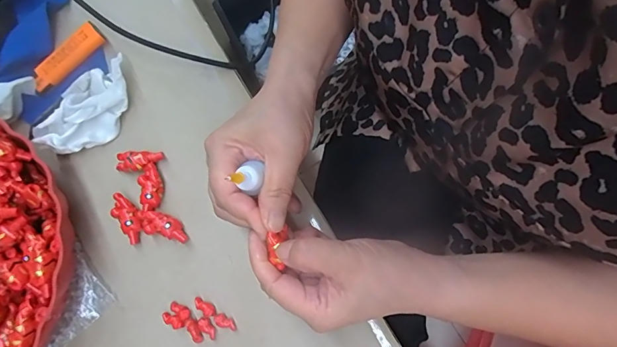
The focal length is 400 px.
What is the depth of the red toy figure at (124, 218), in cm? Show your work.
Edge pixels: (113, 194), (140, 234)
Actual span ~ 3.9 cm
Span in pixels = sqrt((140 - 113)**2 + (234 - 194)**2) = 48 px
Depth = focal length * actual span / span in pixels = 400 * 3.9 / 48 = 32.5 cm
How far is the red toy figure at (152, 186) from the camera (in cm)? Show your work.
Edge pixels: (148, 164), (154, 210)
Actual span ~ 3.9 cm
Span in pixels = sqrt((154 - 148)**2 + (210 - 164)**2) = 46 px
Depth = focal length * actual span / span in pixels = 400 * 3.9 / 46 = 33.9 cm
